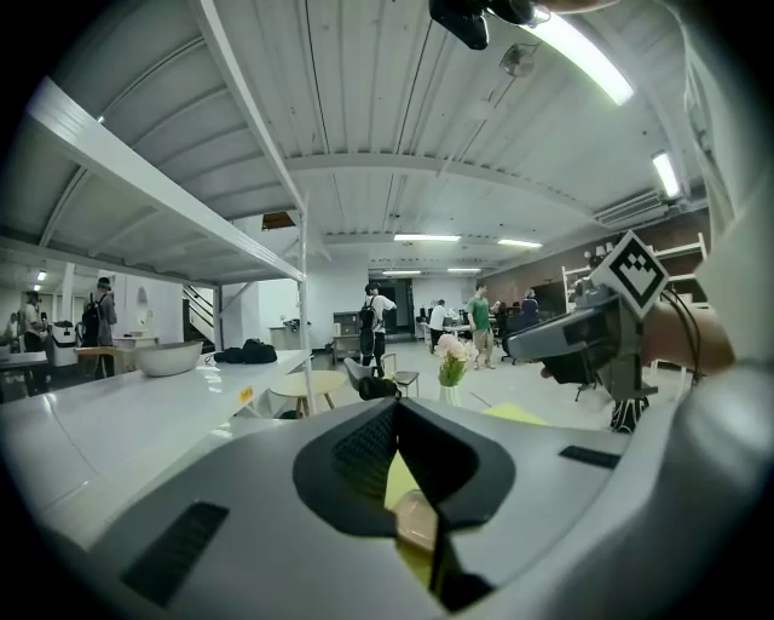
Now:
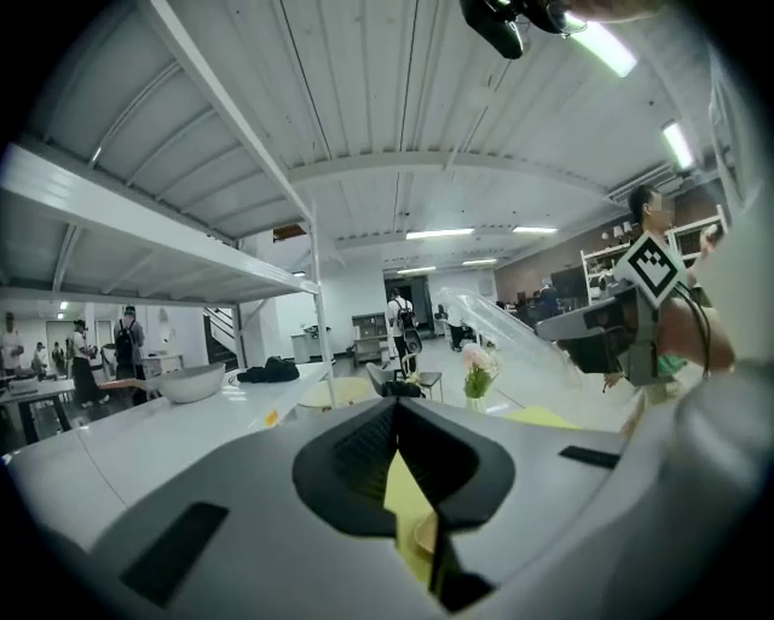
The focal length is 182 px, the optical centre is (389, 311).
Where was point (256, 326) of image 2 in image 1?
[237, 310]
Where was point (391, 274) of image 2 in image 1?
[376, 274]
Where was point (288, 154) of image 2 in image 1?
[287, 143]
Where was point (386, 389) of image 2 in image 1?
[363, 384]
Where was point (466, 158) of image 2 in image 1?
[460, 167]
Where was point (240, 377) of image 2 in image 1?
[216, 357]
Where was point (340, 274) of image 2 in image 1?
[325, 269]
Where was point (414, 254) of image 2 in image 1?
[400, 257]
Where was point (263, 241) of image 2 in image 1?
[251, 227]
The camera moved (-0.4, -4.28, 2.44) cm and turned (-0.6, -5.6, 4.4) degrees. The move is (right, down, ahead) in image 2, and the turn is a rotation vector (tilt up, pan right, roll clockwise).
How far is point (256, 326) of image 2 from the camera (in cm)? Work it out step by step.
In image 1: (237, 310)
Lens distortion: too large to triangulate
Estimated depth ≈ 100.6 cm
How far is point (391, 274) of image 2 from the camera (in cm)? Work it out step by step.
In image 1: (376, 274)
Lens distortion: small
Without the rotation = (376, 274) rotated by (0.6, 5.6, -4.4) degrees = (391, 273)
Parallax in y = 273 − 274 = -1 px, too small to triangulate
Estimated depth ≈ 476.4 cm
